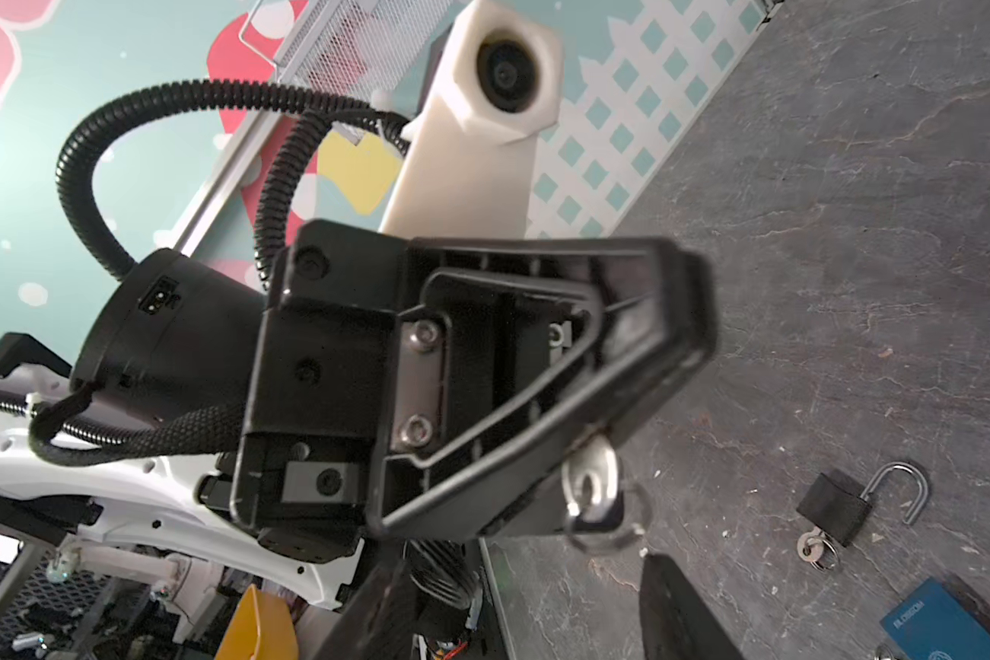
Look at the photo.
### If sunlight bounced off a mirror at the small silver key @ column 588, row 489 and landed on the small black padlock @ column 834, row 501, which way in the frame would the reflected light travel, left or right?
Right.

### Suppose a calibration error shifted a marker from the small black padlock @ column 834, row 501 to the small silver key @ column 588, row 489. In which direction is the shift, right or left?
Left.

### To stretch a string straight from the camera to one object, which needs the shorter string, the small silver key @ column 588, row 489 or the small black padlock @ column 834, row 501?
The small silver key.

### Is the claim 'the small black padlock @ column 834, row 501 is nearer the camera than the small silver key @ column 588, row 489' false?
Yes.

